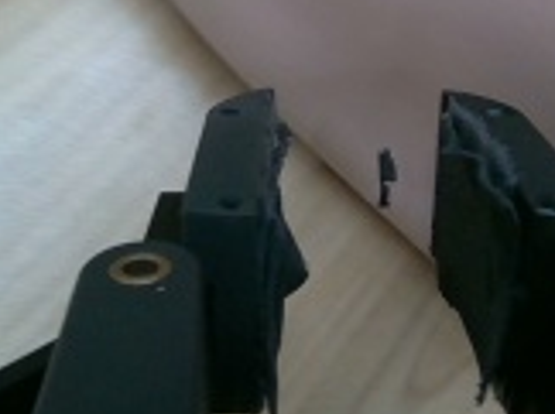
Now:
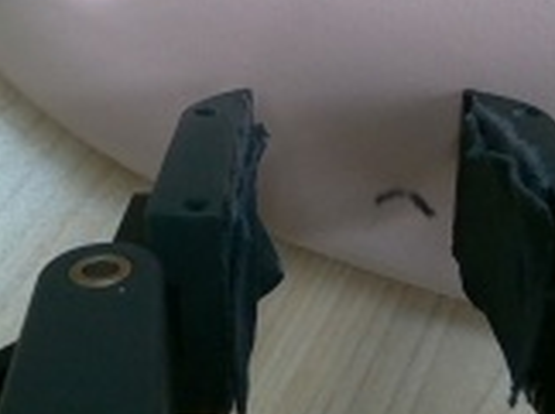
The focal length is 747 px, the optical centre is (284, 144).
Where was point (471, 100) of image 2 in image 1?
moved
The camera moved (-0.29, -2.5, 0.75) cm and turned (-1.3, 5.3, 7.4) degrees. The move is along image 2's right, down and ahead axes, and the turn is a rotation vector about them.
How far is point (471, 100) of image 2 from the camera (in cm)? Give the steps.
In image 1: it moved, so can't triangulate
Estimated depth ≈ 9.9 cm
